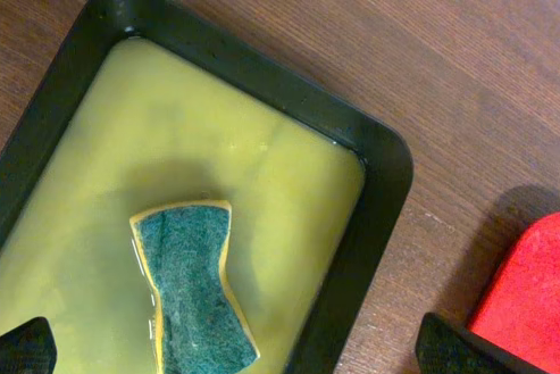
<question>Need the vertical delta between the gripper's pointing axis and the sponge at <206, 348> in end-effector coordinates. Give it in inches.</question>
<answer>2.9 in down</answer>
<question>Compared with the jaws, is the sponge at <206, 348> on the left or the right?</question>
<answer>left</answer>
<question>Determine the axial distance between the fingertips and the sponge at <206, 348>. Give it in inches.</question>
<answer>2.5 in</answer>
